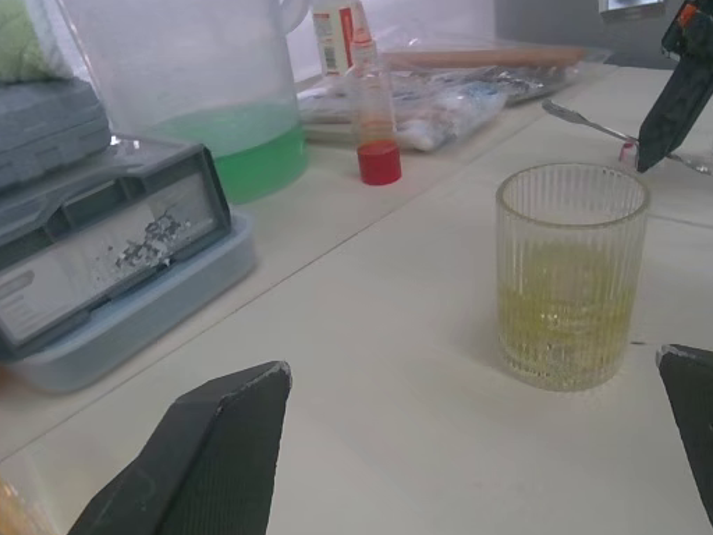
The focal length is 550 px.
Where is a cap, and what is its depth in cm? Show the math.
Pixel: (379, 158)
Edges: (377, 141), (382, 184)
Size in pixels = √((382 - 377)² + (184 - 141)²) = 43 px
Real size ≈ 3.7 cm
Depth = focal length · real size / size in pixels = 550 · 3.7 / 43 = 47.3 cm
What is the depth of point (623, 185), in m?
0.258
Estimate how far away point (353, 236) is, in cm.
42.6
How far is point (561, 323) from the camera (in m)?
0.257
